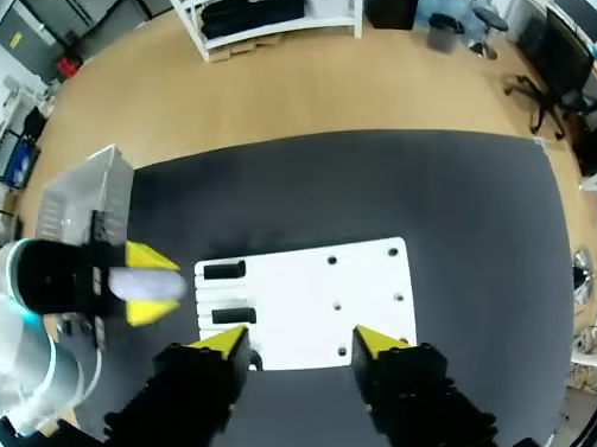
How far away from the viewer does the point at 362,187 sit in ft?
1.141

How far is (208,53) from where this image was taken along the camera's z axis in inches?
59.17

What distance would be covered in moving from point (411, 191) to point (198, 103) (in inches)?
61.60

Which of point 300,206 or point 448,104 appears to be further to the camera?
point 448,104

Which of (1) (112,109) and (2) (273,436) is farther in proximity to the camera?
(1) (112,109)

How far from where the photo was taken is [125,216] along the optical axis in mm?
392

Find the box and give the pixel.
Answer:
(81,200)

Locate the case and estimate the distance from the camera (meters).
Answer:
(143, 285), 0.147 meters

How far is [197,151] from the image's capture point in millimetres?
1332

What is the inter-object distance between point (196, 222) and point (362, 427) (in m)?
0.398

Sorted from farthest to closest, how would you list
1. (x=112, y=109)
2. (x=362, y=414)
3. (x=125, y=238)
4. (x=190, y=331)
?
(x=112, y=109) → (x=125, y=238) → (x=190, y=331) → (x=362, y=414)

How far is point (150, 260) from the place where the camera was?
168mm

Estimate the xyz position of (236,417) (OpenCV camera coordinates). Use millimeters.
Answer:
(-97, 289, 285)

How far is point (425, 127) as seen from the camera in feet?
3.825

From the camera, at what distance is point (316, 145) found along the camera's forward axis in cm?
37.6

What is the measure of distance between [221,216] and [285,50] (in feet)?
5.378

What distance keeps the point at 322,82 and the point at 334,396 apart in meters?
1.517

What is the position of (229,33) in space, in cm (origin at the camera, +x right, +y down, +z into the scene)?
(-51.4, -139.8, 140.0)

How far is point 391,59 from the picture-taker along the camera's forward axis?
1332 mm
